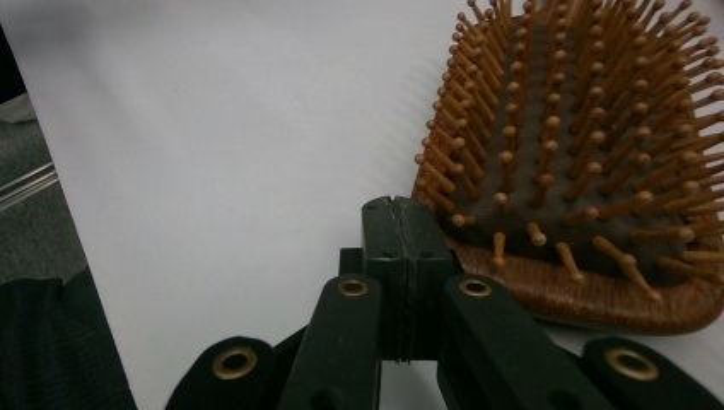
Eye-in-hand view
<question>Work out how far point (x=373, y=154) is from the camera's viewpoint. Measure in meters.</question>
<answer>It's about 0.144 meters away.</answer>
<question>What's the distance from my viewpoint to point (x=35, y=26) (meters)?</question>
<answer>About 0.225 meters from the camera.</answer>
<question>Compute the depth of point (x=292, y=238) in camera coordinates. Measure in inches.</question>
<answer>I'd estimate 5.0 inches.</answer>
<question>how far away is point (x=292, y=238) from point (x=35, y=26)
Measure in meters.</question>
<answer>The distance is about 0.234 meters.</answer>
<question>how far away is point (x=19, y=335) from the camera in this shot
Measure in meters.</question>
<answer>About 0.199 meters from the camera.</answer>
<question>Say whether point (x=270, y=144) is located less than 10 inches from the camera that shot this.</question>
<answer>yes</answer>
